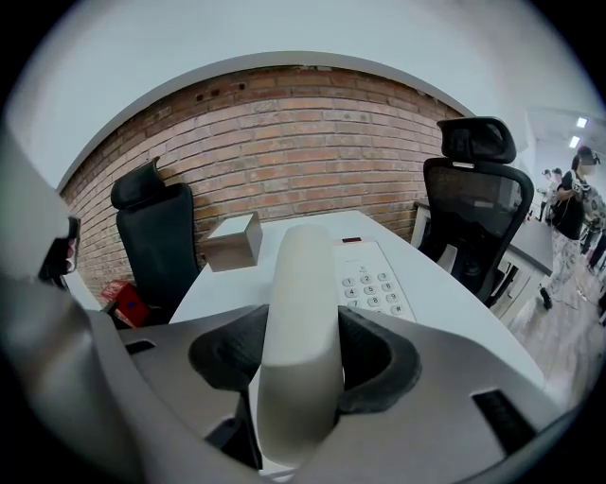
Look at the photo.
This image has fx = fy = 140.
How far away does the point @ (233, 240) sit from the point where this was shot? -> 32.3 centimetres.
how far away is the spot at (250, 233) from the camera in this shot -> 36.1 centimetres.
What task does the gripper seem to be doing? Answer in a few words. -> Handling a telephone handset
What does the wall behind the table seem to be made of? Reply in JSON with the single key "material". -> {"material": "brick"}
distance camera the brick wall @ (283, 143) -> 55.1 centimetres.
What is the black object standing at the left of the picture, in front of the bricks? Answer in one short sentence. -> It is an office chair with a headrest.
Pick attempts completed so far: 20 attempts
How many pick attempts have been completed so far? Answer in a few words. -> 20 attempts
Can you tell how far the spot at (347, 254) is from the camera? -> 25.1 centimetres.
